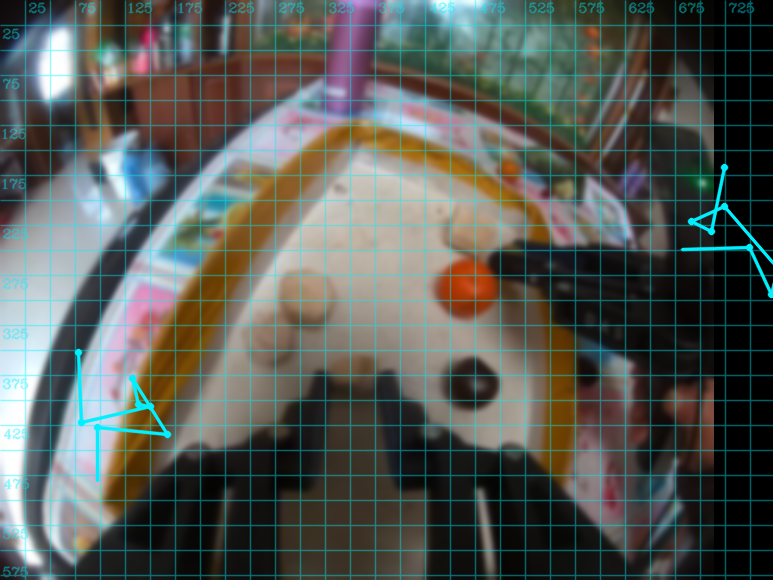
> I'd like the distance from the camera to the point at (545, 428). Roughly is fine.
11cm
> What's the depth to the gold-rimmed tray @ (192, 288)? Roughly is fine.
9cm
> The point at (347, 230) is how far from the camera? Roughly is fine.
18cm
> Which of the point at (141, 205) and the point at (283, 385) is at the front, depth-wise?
The point at (283, 385)
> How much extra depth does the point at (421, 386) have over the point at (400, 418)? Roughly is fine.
5cm
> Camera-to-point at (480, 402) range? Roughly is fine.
12cm
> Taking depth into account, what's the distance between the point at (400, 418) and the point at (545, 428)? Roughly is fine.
10cm
